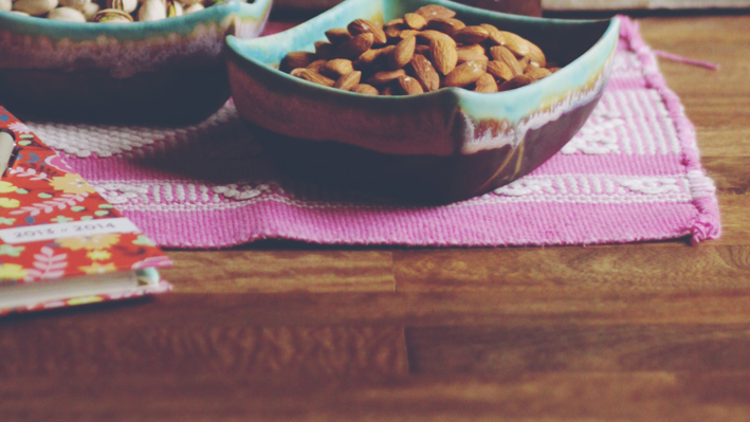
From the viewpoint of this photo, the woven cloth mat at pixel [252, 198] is 103.2 centimeters away.
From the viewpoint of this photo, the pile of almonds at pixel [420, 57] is 102.5 centimeters away.
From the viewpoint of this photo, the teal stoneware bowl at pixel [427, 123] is 98.7 centimeters away.
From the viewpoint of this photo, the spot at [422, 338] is 92.2 centimeters away.
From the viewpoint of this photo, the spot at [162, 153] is 108.2 centimeters away.
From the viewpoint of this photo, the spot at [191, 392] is 88.5 centimeters away.
